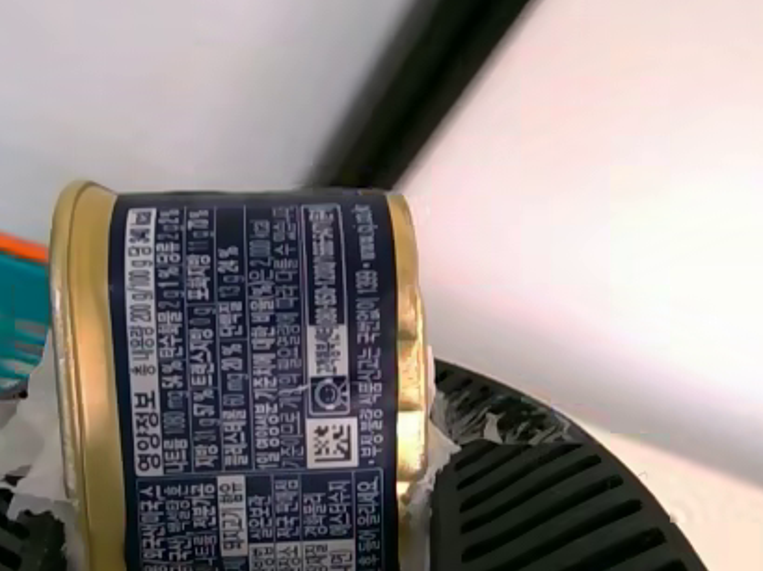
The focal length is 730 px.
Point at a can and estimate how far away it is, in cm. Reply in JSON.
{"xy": [240, 331], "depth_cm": 9.4}
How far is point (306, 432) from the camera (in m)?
0.095
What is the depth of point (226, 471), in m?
0.095
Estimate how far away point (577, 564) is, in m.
0.082
